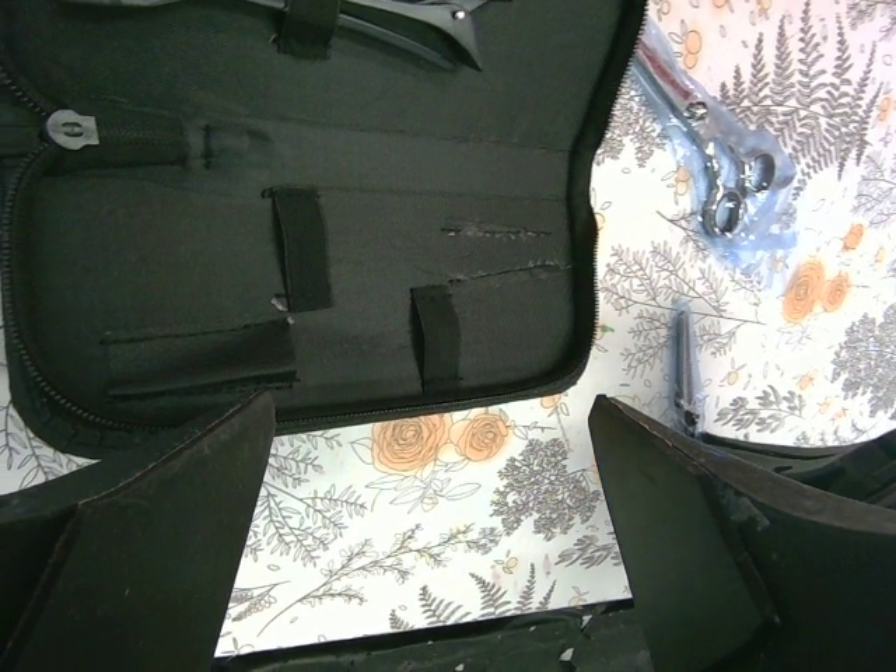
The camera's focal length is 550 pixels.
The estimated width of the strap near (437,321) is 2 centimeters.
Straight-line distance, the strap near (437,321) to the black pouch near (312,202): 7 centimeters.
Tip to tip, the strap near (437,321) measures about 4 centimeters.
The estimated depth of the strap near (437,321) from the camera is 23 centimeters.
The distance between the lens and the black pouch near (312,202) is 20 centimeters.
